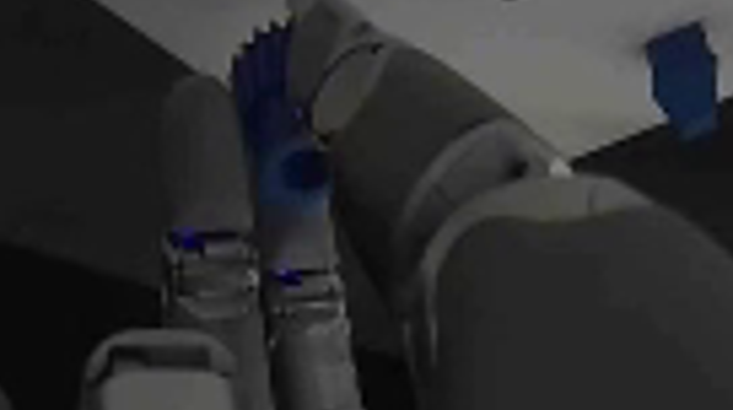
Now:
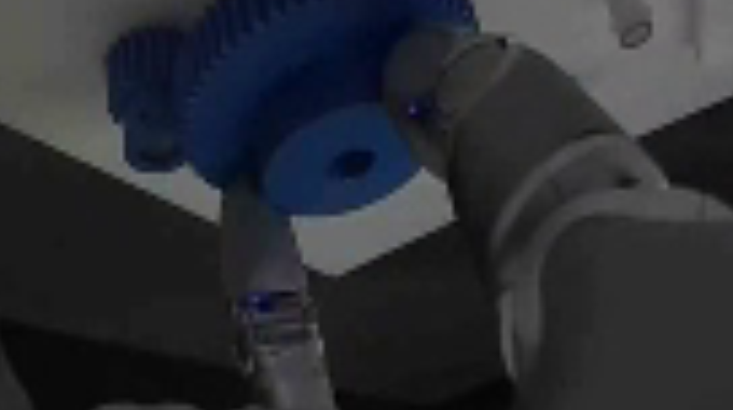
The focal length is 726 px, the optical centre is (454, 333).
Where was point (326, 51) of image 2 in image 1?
moved
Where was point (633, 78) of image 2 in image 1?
out of view
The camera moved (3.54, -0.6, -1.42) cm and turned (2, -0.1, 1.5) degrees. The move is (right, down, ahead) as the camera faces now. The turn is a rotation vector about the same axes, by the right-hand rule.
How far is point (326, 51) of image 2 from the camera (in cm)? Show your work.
Match in image 1: it moved, so can't triangulate
Depth ~ 13.3 cm
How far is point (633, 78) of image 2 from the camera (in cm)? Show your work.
Match in image 1: out of view, so can't triangulate
Depth ~ 23.0 cm
